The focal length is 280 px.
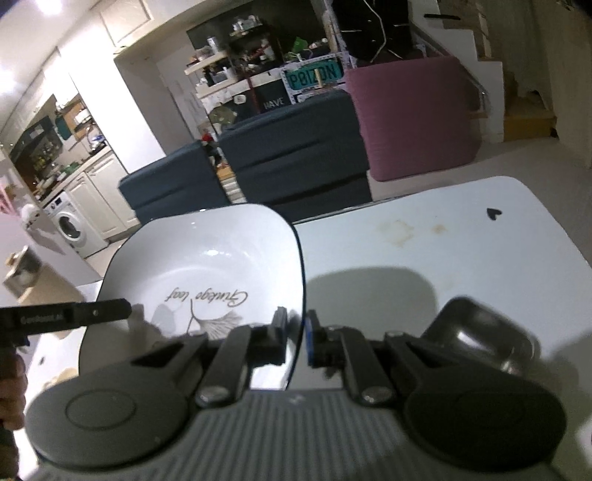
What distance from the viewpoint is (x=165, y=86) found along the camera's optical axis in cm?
190.2

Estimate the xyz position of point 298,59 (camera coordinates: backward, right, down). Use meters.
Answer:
(-1.500, 0.031, -1.275)

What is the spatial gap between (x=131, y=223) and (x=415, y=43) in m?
2.92

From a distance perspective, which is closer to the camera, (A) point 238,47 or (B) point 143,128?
(A) point 238,47

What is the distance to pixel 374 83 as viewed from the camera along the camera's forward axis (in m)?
1.34

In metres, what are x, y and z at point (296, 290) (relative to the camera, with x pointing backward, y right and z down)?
(-0.148, 0.002, 0.020)

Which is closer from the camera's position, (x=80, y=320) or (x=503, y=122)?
(x=80, y=320)

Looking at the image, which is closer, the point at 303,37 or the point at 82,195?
the point at 303,37

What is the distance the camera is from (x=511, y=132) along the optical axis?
62.76 inches

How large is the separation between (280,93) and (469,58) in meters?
1.38

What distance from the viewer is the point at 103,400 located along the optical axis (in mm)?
45

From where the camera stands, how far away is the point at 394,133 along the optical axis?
5.005ft

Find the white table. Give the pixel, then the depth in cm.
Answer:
(426,244), 34.8 cm

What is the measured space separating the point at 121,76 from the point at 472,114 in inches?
101.85

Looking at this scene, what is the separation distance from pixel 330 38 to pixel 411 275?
1741mm

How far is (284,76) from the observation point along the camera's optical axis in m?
1.54

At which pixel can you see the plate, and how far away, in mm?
(207, 266), 212 mm

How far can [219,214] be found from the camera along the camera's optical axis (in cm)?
20.4

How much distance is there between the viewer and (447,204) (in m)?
0.38
